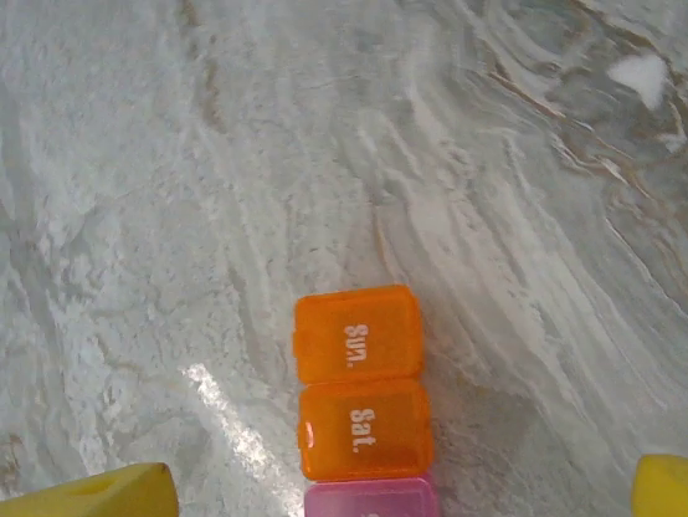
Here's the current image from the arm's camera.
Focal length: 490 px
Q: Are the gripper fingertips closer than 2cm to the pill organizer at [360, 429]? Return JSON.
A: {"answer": false}
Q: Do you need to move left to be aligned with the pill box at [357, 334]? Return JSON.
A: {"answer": true}
